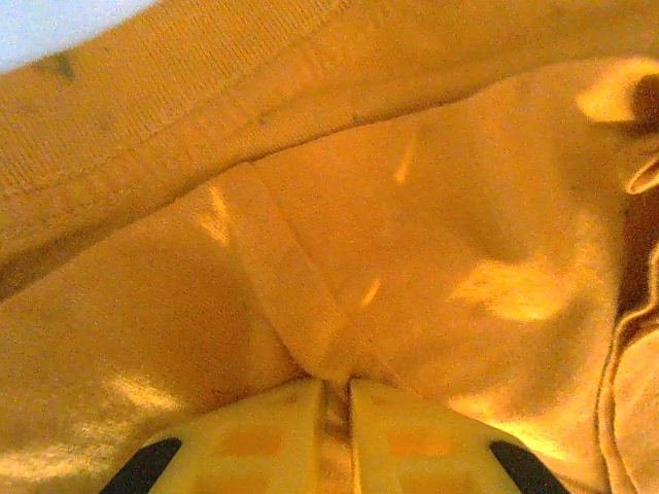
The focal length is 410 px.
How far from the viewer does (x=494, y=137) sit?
92mm

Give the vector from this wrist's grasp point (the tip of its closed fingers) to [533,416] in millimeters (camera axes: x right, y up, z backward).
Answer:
(48, -6, -2)

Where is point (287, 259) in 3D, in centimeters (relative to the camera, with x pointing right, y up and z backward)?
(-0.8, -0.2, -8.3)

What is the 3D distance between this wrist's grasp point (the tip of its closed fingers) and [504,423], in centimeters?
4.1

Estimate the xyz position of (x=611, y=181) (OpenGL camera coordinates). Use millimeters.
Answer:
(69, 16, -98)

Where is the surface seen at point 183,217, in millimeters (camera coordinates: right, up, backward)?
(-28, 6, -78)

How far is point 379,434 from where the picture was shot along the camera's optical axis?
0.066m

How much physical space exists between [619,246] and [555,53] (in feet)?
0.161

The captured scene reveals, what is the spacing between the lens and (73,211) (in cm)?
7.3

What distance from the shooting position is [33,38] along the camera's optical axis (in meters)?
0.073

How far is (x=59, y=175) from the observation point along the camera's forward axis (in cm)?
7.3

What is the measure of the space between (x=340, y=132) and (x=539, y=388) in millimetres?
76

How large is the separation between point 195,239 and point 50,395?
0.039 m

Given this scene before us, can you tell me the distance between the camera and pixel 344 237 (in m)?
0.087

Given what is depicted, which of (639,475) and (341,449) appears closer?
(341,449)

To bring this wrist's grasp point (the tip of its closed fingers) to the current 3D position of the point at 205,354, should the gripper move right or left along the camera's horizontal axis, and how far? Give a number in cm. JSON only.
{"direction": "left", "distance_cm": 2.6}

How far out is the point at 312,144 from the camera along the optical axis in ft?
0.274

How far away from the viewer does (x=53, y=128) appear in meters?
0.073

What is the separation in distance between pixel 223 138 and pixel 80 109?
2.6 cm

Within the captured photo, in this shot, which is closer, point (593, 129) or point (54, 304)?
point (54, 304)

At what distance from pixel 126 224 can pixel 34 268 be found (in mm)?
18

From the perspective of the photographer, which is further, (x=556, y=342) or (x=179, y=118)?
(x=556, y=342)

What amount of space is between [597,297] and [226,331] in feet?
0.289

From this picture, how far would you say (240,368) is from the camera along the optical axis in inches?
3.26

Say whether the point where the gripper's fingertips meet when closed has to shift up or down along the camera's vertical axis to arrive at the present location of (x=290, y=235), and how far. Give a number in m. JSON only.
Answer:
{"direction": "up", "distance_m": 0.037}
